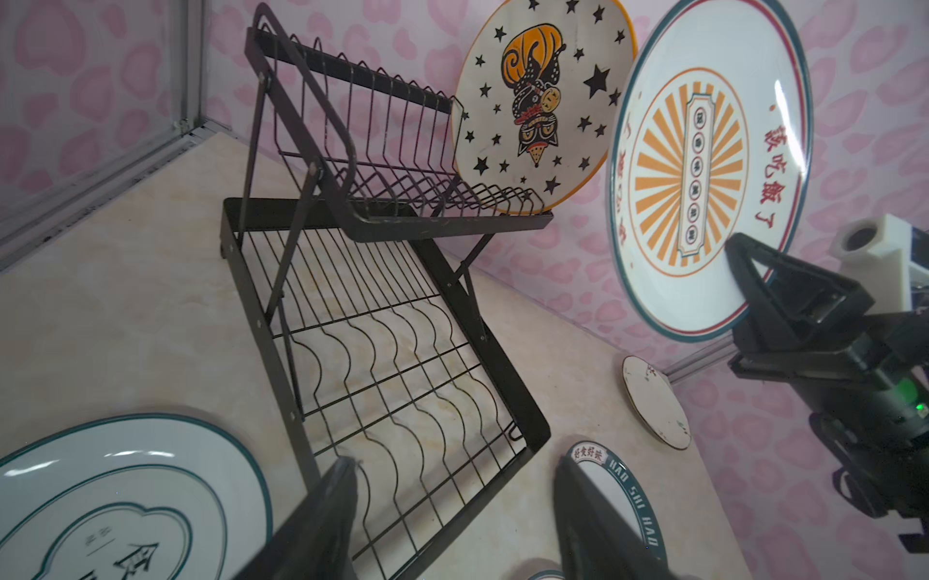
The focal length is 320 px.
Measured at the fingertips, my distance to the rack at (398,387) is 13in.
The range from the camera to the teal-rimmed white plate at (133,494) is 10in.
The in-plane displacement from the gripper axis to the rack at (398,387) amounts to 2in left and 8in down.
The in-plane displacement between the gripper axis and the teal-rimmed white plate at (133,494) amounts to 10in left and 6in down.
